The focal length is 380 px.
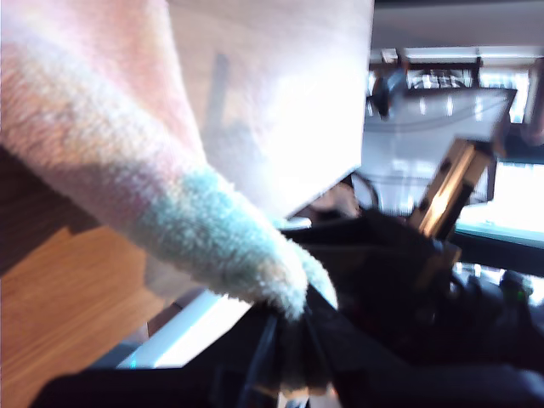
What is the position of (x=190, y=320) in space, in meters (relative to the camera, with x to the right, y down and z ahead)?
(-0.064, 0.082, 0.285)

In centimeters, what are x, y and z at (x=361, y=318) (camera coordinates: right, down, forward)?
(3.9, 5.1, 17.8)

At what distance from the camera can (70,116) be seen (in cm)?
9.6

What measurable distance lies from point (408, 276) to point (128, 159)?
4.48 inches

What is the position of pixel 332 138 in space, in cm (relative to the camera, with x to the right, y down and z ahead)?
(7.5, -9.6, 52.4)

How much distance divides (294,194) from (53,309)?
11.13 inches

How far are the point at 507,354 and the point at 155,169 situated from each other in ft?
0.580

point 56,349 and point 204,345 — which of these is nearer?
point 56,349

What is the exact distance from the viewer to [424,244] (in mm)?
152

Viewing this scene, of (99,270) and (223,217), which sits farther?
(99,270)

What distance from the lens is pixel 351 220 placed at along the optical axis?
0.654ft

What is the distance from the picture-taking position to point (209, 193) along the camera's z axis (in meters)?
0.114

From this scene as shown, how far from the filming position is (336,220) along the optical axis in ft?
0.650

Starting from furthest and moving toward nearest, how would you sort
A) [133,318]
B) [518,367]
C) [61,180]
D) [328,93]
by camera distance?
[328,93]
[133,318]
[518,367]
[61,180]

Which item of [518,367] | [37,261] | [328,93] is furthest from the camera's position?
[328,93]

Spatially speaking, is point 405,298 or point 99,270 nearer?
point 405,298

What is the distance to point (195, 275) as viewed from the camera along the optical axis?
10.7 centimetres

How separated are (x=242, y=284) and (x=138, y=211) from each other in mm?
34

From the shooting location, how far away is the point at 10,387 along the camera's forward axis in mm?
155

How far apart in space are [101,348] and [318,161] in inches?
13.42

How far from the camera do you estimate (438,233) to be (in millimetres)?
182

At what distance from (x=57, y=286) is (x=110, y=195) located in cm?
9.4

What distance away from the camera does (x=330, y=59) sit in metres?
0.466
